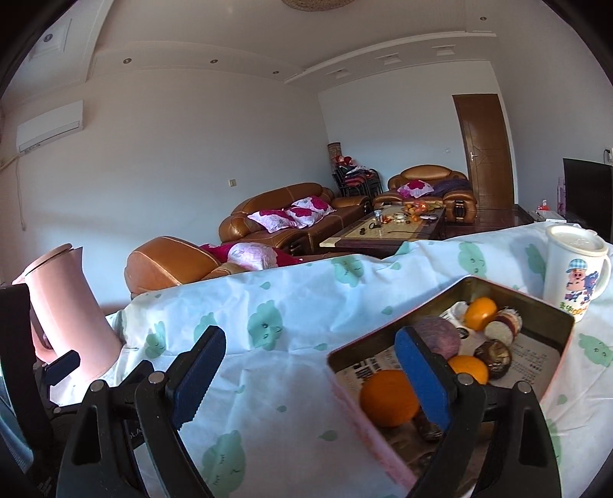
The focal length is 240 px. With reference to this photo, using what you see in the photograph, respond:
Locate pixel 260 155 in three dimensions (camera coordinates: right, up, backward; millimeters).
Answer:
(-681, 1528, -3027)

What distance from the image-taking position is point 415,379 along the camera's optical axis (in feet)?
0.280

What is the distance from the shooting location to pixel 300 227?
2511 mm

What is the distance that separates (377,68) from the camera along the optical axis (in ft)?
9.675

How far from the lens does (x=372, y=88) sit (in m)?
3.376

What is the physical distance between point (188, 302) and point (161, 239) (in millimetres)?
1150

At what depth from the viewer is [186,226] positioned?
89.15 inches

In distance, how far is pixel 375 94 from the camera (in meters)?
3.409

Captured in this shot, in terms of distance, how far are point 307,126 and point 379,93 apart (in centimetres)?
152.5

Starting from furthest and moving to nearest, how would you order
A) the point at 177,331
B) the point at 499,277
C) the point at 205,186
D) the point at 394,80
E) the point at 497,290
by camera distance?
the point at 394,80 > the point at 205,186 > the point at 177,331 > the point at 499,277 > the point at 497,290

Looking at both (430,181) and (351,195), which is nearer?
(430,181)

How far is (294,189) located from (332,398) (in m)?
3.297

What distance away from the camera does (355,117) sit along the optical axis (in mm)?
3816

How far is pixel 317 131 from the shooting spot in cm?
400.6

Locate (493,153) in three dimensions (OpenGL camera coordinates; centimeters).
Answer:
(316.8, 189.9, -276.6)

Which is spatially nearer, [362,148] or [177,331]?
[177,331]

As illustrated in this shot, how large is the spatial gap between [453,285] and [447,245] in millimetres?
81

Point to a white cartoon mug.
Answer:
(575,272)
